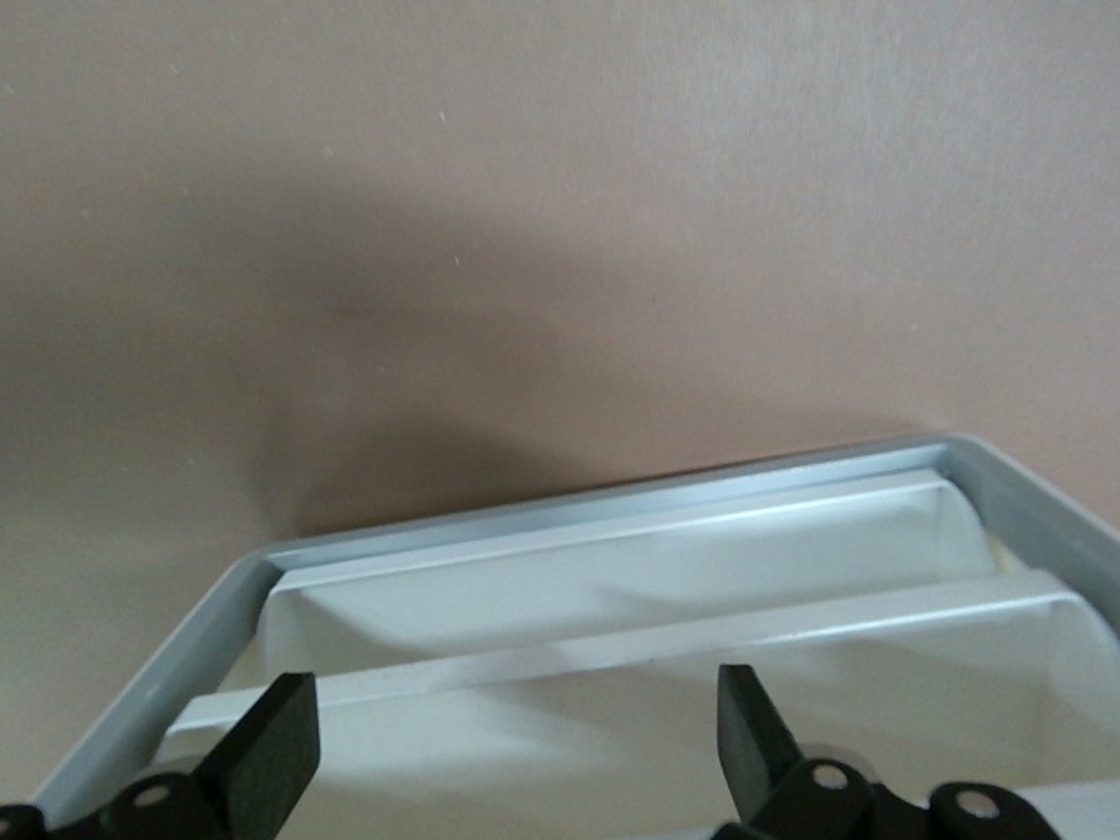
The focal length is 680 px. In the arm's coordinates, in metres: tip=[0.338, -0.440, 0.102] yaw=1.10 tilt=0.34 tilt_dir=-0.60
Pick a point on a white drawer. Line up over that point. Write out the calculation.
White drawer: pixel (702, 641)
Where the gripper would land: (526, 655)
Gap right in the image ≈ 0.045 m
Gap up in the image ≈ 0.004 m
Image right, in the arm's axes = (cos(yaw), sin(yaw)) = (cos(1.10), sin(1.10)) = (0.454, 0.891)
Image up, in the arm's axes = (-sin(yaw), cos(yaw)) = (-0.891, 0.454)
Move = gap right × image right + gap up × image up = 0.045 × (0.454, 0.891) + 0.004 × (-0.891, 0.454) = (0.017, 0.042) m
Target = tip + move = (0.338, -0.440) + (0.017, 0.042) = (0.355, -0.398) m
Distance to move = √(0.017² + 0.042²) = 0.045 m
Lined up before moving (within 0.02 m)? 0.045 ≥ 0.02, so no
